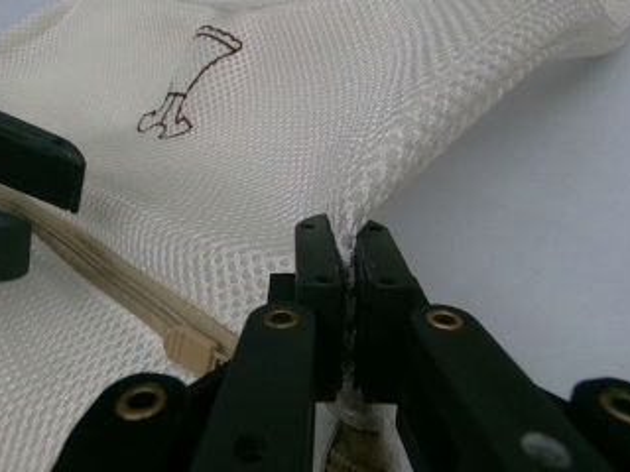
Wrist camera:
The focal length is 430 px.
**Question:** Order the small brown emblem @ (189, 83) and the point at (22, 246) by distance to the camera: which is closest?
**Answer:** point at (22, 246)

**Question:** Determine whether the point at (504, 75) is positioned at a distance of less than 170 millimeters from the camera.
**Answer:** Yes.

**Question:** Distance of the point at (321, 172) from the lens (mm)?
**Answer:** 180

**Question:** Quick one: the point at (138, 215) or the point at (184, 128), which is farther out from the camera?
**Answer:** point at (184, 128)

